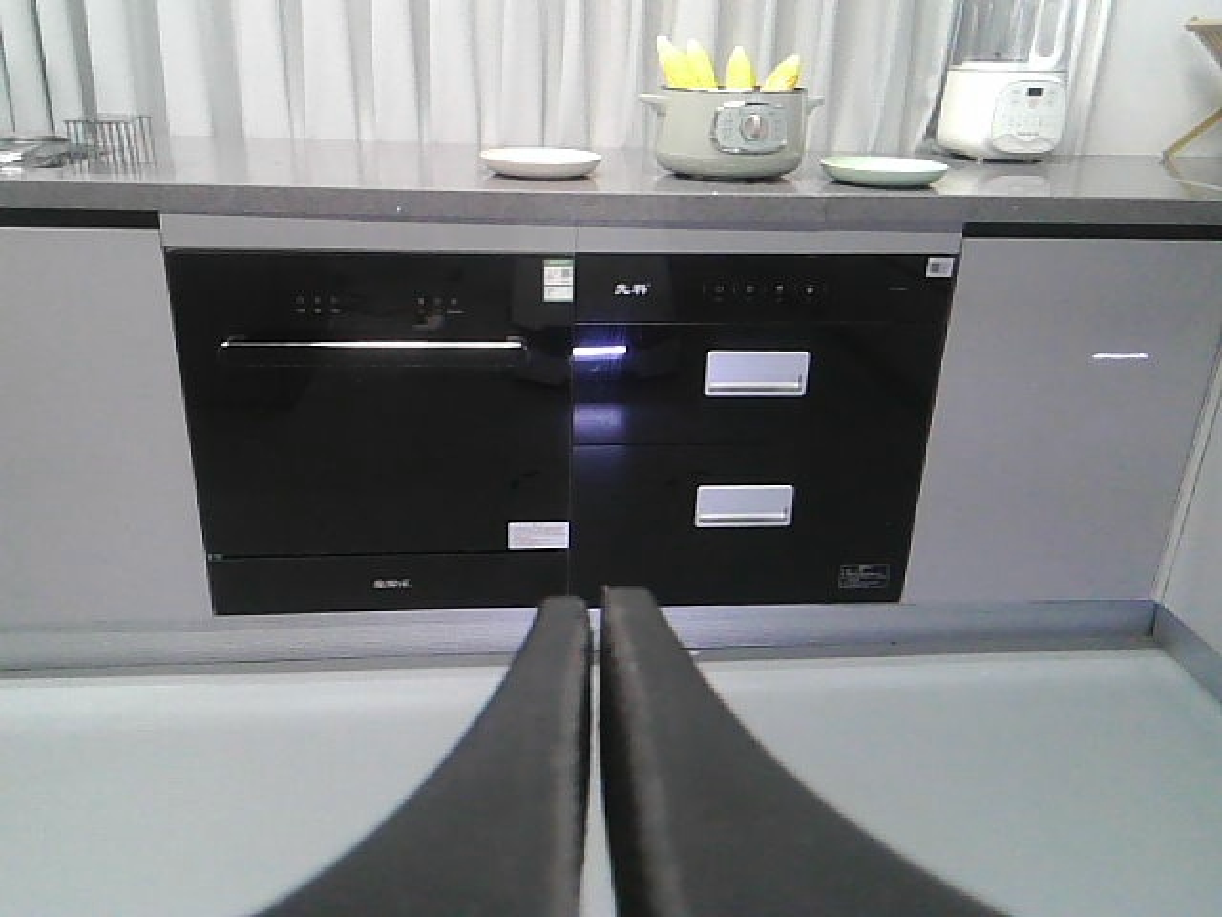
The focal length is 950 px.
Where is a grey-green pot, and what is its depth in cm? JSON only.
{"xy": [728, 134], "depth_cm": 143.0}
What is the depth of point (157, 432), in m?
1.439
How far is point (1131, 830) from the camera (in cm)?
133.3
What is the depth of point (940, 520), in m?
1.624
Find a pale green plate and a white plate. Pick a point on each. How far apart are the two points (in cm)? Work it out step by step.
Pale green plate: pixel (883, 170), depth ~ 143.5 cm
White plate: pixel (541, 163), depth ~ 144.2 cm
Gap in the image plane ~ 51.4 cm
Depth gap = 144.2 - 143.5 = 0.7 cm
Straight-line distance = sqrt(gap in the image plane**2 + depth gap**2) = sqrt(51.4**2 + 0.7**2) = 51.4 cm
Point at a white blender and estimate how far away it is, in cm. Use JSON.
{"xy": [1003, 96], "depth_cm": 176.9}
